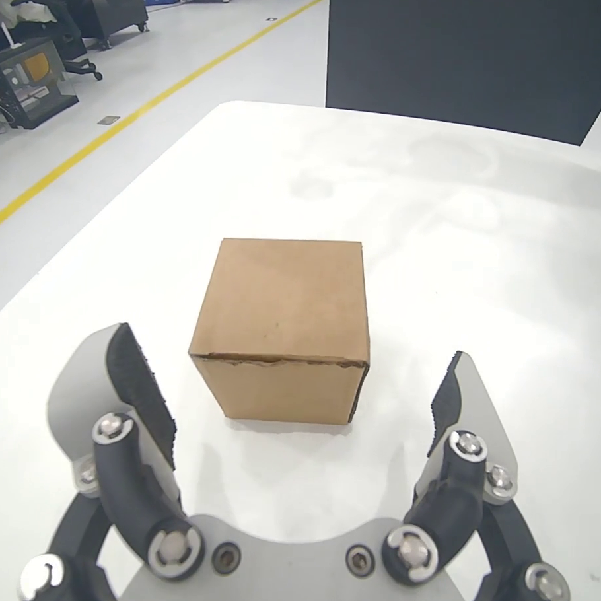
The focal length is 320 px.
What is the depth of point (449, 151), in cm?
38.2
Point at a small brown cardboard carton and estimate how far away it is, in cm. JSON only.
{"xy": [283, 337], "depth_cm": 14.5}
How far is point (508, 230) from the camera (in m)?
0.30
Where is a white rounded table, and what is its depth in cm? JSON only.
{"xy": [475, 250], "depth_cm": 28.8}
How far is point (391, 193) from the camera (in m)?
0.34
